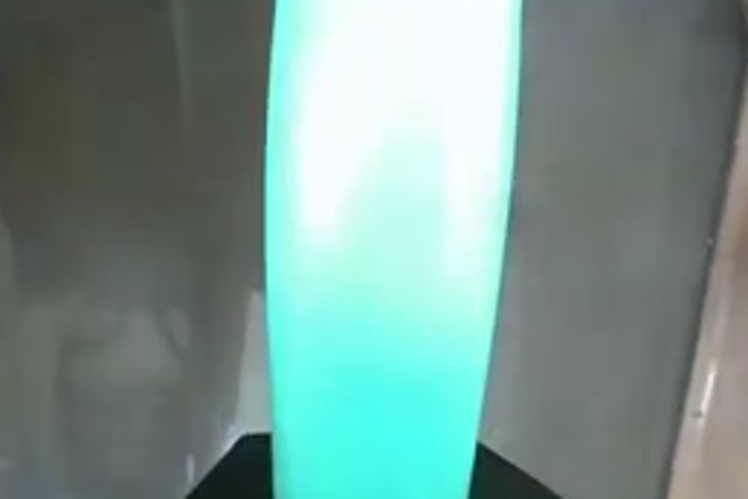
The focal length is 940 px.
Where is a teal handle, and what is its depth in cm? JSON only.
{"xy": [395, 59], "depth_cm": 6.2}
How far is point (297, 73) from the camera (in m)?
0.064
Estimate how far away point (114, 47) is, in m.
0.125
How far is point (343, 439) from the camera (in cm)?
7.3
